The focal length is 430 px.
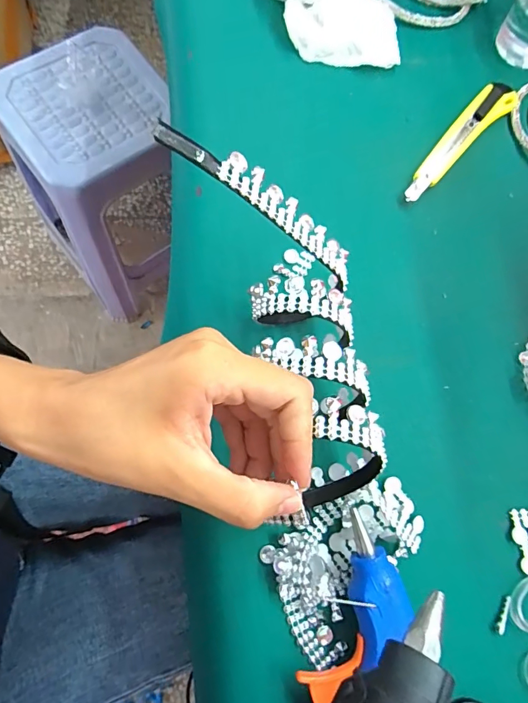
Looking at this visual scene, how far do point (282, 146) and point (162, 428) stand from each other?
0.815 ft

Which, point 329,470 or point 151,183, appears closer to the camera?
point 329,470

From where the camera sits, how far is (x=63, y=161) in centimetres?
65.9

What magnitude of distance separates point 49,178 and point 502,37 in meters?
0.598

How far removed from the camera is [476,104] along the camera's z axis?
12.77 inches

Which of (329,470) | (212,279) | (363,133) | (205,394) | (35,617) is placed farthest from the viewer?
(35,617)

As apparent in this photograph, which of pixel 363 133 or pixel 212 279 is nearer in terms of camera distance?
pixel 212 279

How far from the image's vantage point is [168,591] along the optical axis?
13.04 inches

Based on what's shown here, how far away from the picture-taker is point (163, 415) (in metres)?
0.166

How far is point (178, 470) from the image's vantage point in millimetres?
164

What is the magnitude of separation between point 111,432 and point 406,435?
0.178 m

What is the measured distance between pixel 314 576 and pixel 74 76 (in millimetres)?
798

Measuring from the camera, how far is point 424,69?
1.099 ft

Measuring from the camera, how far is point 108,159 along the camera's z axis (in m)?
0.663

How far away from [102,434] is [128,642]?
0.250 metres

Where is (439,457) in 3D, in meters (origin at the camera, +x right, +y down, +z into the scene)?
(0.108, 0.066, 0.266)

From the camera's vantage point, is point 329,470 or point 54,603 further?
point 54,603

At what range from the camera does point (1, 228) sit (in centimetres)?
107.1

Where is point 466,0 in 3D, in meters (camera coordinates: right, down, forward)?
(0.164, -0.283, 0.350)

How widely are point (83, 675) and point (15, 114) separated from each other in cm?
75.9

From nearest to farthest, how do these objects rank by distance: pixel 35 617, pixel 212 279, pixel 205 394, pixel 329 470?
pixel 205 394 → pixel 329 470 → pixel 212 279 → pixel 35 617

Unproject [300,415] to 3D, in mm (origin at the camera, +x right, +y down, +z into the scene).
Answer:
(15, 26, 175)

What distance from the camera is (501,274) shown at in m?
0.305
